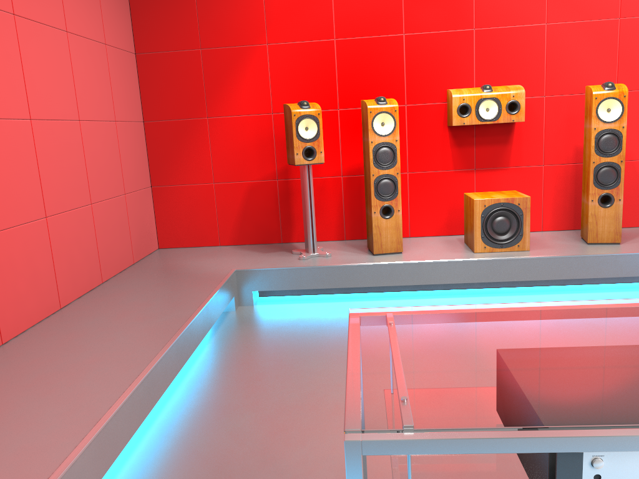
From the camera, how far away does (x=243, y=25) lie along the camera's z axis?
4059 mm

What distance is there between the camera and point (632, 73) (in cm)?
394

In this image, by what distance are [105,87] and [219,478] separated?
2754mm

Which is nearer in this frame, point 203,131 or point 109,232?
point 109,232

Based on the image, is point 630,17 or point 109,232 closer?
point 109,232

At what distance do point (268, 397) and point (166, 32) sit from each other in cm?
296

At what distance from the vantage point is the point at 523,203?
3.57m

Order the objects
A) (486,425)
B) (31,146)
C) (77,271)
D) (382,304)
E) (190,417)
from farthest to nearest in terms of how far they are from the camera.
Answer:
1. (382,304)
2. (77,271)
3. (31,146)
4. (190,417)
5. (486,425)

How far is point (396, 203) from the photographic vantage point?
3704 millimetres

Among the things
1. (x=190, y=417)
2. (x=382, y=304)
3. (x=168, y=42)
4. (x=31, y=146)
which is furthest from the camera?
(x=168, y=42)

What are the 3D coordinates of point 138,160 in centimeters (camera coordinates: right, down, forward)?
(-135, -59, 413)

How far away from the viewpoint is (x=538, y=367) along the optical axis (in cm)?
96

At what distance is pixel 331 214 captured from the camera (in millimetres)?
4296

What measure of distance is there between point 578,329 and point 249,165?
340 cm

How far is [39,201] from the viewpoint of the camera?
282 cm

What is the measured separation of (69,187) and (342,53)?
2.12 meters

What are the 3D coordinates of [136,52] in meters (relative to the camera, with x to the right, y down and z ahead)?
(-1.37, -1.41, 4.15)

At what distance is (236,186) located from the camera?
4.30 metres

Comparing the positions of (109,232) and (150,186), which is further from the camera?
(150,186)

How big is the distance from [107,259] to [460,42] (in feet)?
9.40

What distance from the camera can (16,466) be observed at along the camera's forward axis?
5.05ft

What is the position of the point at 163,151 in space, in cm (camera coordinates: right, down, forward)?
(-121, -68, 428)

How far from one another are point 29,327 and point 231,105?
2.20m
